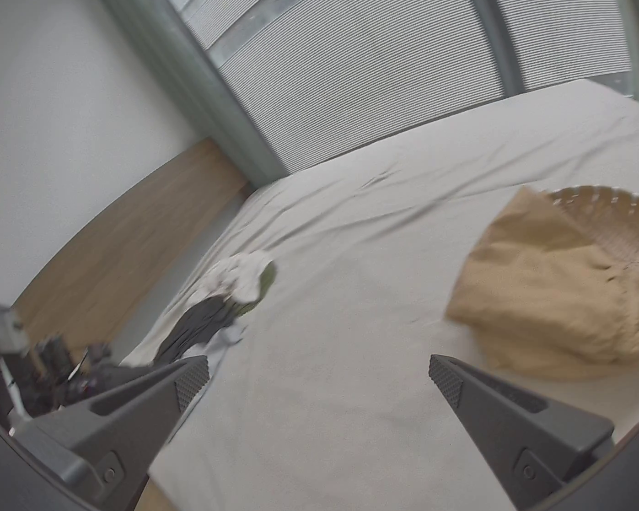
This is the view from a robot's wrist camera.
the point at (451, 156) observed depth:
62.1 cm
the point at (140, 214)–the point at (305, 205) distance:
77.7 cm
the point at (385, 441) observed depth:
25.5 cm
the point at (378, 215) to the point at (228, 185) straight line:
108.9 cm
